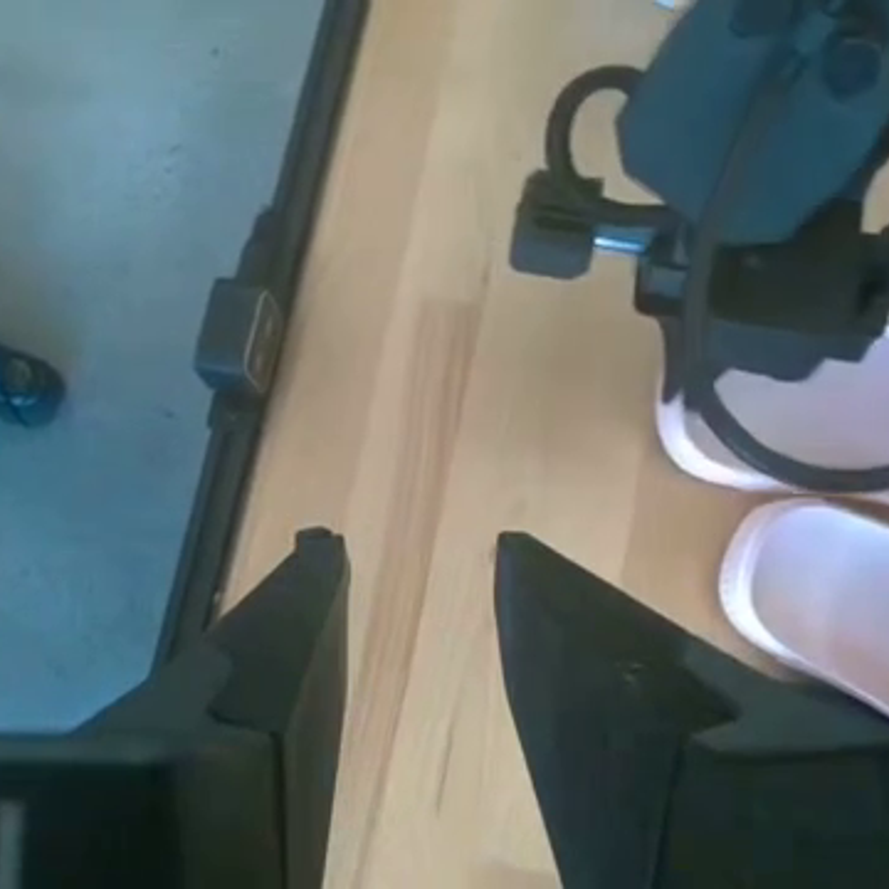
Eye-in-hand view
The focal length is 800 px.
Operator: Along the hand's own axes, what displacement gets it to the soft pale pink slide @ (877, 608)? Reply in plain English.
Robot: About 23.8 centimeters right, 14.8 centimeters down and 22.8 centimeters forward.
